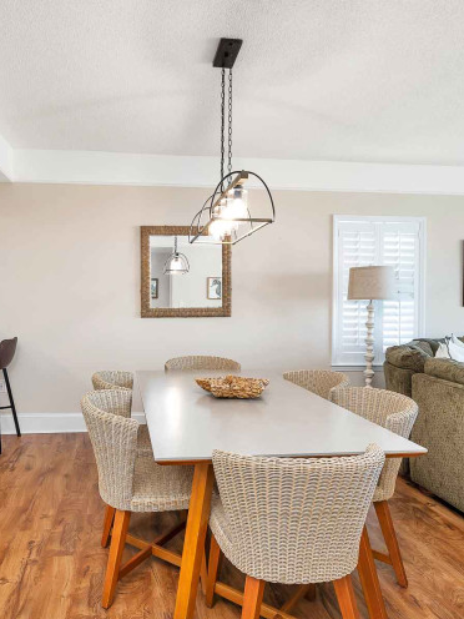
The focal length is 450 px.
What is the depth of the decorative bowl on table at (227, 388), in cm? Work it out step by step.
Edge pixels: (195, 382), (268, 384)
Physical span ≈ 36.6 cm
Apparent span = √((268 - 195)² + (384 - 382)²) = 73 px
Distance from the camera = focal length × physical span / apparent span = 450 × 36.6 / 73 = 225.6 cm
